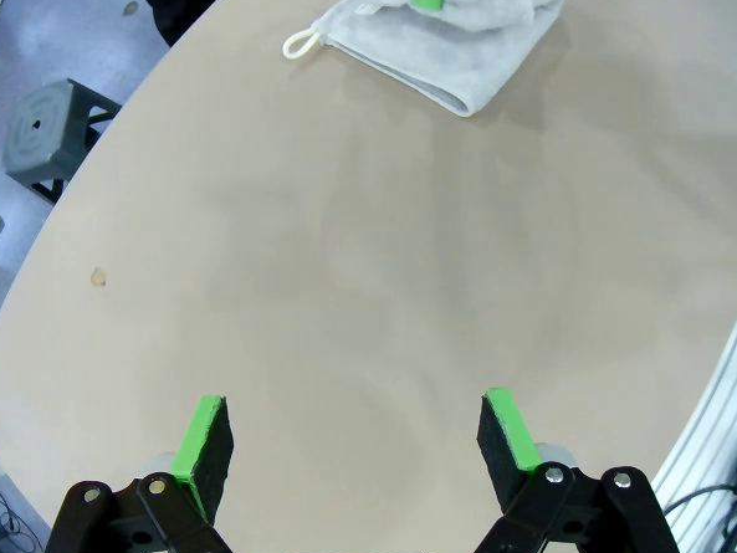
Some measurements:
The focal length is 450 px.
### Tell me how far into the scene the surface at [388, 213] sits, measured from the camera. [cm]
34.7 cm

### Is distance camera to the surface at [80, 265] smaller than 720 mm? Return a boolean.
True

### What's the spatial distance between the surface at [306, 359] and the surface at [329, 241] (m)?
0.092 m

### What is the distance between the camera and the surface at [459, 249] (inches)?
13.3 in

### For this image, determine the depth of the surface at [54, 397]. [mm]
345 mm

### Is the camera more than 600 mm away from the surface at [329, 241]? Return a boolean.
False

